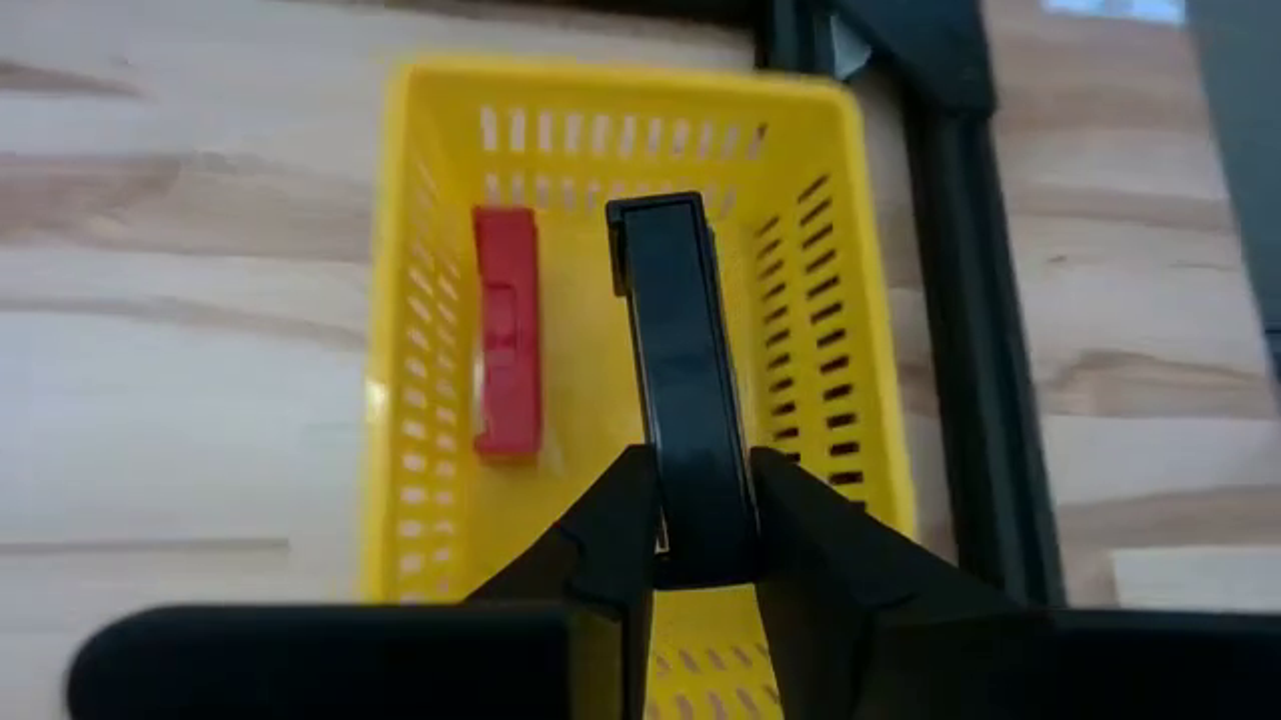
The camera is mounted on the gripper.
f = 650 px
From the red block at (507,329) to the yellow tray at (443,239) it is 3.3 cm.
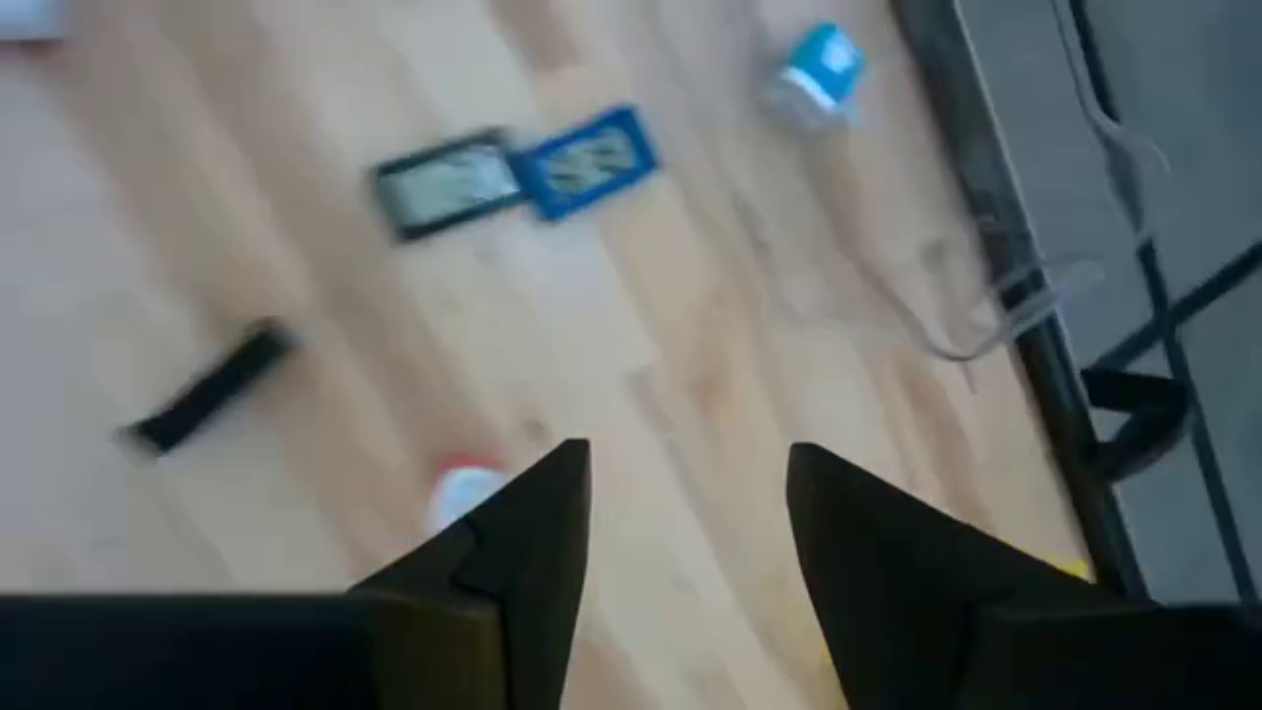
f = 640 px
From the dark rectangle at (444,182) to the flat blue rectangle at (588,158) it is 6.8 cm.
